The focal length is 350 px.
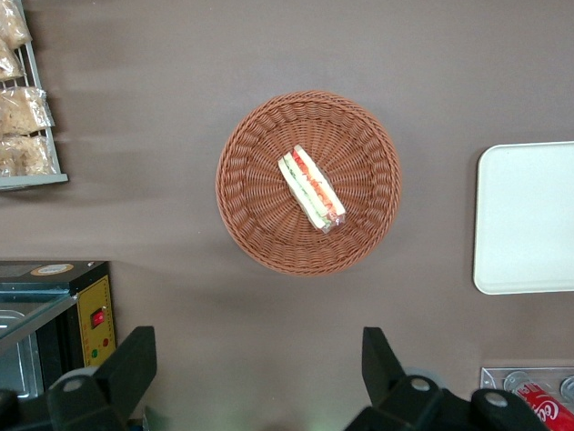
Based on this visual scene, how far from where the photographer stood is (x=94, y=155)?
0.616 metres

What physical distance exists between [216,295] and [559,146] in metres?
0.650

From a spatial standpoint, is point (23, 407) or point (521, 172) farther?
point (521, 172)

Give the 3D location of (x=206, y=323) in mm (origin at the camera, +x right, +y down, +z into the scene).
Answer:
(-151, 203, 661)

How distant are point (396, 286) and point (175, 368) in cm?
45.0

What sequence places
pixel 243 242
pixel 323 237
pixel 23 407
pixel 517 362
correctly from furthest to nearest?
1. pixel 517 362
2. pixel 323 237
3. pixel 243 242
4. pixel 23 407

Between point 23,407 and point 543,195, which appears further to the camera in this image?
point 543,195

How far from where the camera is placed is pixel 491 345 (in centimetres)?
65.6

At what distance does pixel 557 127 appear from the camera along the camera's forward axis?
59.0 cm

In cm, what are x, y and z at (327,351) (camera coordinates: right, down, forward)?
(7.6, 25.8, 66.5)

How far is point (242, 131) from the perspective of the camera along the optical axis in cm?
55.1

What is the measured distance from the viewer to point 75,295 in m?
0.540

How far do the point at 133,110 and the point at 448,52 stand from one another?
1.749ft

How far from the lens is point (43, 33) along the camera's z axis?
0.584 metres

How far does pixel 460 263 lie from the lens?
2.072ft

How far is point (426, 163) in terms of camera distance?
605 millimetres

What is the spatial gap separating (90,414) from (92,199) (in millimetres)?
624

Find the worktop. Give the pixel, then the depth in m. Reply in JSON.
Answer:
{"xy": [268, 43], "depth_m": 0.579}
